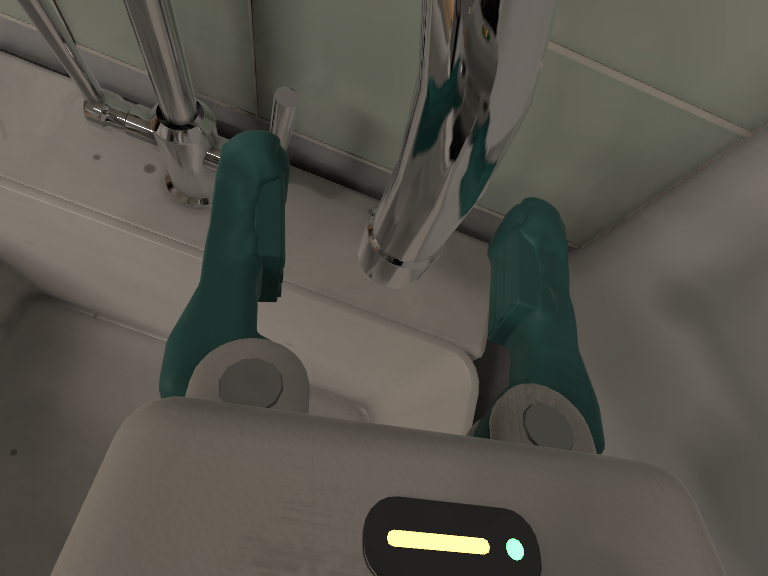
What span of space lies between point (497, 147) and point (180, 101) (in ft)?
0.828

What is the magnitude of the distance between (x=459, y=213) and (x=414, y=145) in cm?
2.2

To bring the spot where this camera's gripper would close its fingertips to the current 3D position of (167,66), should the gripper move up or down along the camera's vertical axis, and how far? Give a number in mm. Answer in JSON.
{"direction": "up", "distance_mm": 101}

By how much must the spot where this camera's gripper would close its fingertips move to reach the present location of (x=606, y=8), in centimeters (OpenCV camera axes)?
(10.5, -11.2, 8.9)

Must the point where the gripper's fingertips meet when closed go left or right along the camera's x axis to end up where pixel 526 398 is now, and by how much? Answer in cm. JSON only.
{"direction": "right", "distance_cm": 2.2}

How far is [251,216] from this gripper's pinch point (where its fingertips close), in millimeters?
45

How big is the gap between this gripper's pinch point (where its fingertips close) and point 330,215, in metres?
0.269

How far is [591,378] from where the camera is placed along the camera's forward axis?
11.90 inches

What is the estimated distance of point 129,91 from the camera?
0.377m

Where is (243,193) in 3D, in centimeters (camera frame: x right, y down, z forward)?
(-3.1, -2.1, 9.4)

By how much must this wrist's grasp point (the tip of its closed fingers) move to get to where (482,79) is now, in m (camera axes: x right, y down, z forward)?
(0.013, -0.010, -0.050)

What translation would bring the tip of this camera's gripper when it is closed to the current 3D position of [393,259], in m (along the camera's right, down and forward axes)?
(-0.001, 0.016, 0.007)

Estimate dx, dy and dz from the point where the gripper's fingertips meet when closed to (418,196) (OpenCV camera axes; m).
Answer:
(0.004, 0.004, -0.022)

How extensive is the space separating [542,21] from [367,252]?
81 millimetres

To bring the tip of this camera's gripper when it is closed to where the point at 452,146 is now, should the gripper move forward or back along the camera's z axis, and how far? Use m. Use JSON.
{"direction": "back", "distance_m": 0.037}

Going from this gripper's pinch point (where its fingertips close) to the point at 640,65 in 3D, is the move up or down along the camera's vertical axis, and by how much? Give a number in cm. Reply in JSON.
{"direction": "up", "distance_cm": 9.4}

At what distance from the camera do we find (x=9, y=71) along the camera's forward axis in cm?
36.0

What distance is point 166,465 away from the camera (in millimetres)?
42

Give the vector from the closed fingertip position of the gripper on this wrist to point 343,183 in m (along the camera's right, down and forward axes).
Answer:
(-0.042, -0.074, 0.285)

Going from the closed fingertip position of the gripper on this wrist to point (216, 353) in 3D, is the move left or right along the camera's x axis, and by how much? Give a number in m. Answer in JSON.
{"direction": "left", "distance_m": 0.030}
